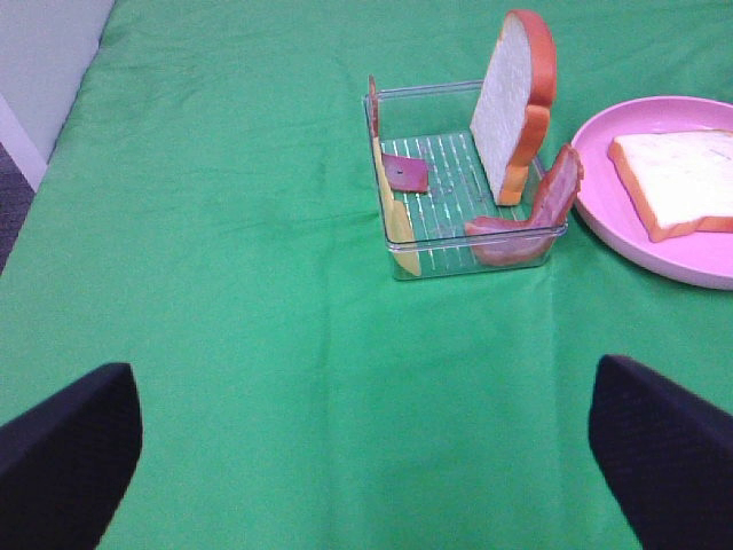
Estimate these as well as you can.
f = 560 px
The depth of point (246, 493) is 0.35 m.
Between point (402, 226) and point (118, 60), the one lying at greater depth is point (118, 60).
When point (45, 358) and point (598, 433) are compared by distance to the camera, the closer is point (598, 433).
